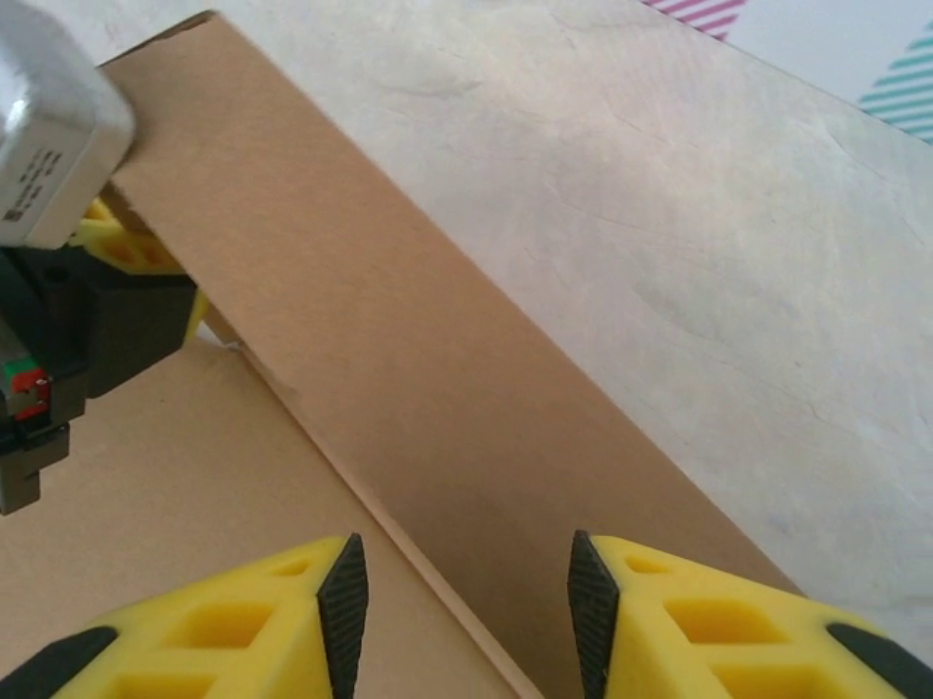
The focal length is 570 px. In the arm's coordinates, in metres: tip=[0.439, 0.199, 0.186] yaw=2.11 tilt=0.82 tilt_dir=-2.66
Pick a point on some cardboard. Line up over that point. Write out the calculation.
Cardboard: at (471, 436)
Spot straight below the gripper: (460, 567)
Error right in the image ≈ 0.003 m
Error up in the image ≈ 0.028 m
Image right, in the arm's axes = (cos(yaw), sin(yaw)) = (cos(2.11), sin(2.11)) = (-0.513, 0.858)
Image up, in the arm's axes = (-sin(yaw), cos(yaw)) = (-0.858, -0.513)
Move = error right × image right + error up × image up = 0.003 × (-0.513, 0.858) + 0.028 × (-0.858, -0.513) = (-0.026, -0.012) m
New position = tip + move = (0.439, 0.199) + (-0.026, -0.012) = (0.413, 0.187) m
Length of the move = √((-0.026)² + (-0.012)²) = 0.029 m
Already lined up (within 0.02 m)? 0.029 ≥ 0.02, so no
